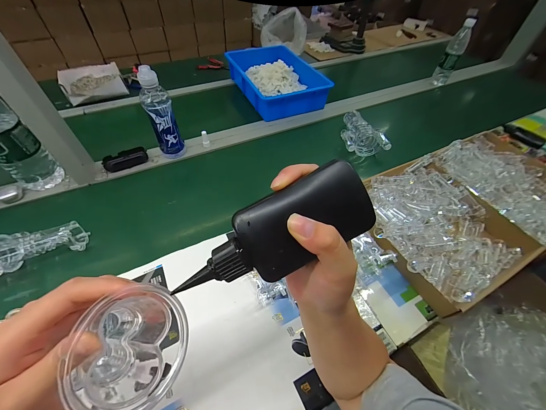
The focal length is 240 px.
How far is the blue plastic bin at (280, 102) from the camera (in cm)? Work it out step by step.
Edge pixels: (234, 83), (333, 83)
True size ~ 38.9 cm
Apparent size = 333 - 234 = 99 px
Depth = focal length * true size / apparent size = 240 * 38.9 / 99 = 94.3 cm
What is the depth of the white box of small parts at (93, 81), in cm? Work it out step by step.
Edge pixels: (60, 88), (121, 76)
True size ~ 23.5 cm
Apparent size = sqrt((121 - 60)**2 + (88 - 76)**2) = 62 px
Depth = focal length * true size / apparent size = 240 * 23.5 / 62 = 91.0 cm
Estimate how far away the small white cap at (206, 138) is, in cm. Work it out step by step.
Edge pixels: (204, 130), (206, 147)
True size ~ 5.2 cm
Apparent size = sqrt((206 - 204)**2 + (147 - 130)**2) = 17 px
Depth = focal length * true size / apparent size = 240 * 5.2 / 17 = 73.4 cm
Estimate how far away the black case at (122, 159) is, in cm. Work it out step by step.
Edge pixels: (103, 166), (147, 153)
True size ~ 13.1 cm
Apparent size = sqrt((147 - 103)**2 + (166 - 153)**2) = 46 px
Depth = focal length * true size / apparent size = 240 * 13.1 / 46 = 68.3 cm
